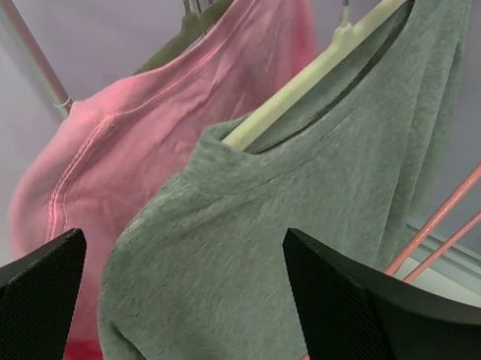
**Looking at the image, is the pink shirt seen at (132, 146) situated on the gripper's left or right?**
left

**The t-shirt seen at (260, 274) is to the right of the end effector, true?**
yes

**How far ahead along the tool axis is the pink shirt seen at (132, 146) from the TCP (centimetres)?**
7.5 cm

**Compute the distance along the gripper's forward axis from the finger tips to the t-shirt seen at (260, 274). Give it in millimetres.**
24 mm

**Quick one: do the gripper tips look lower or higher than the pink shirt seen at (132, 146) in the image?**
lower

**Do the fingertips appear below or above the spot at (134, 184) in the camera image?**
below

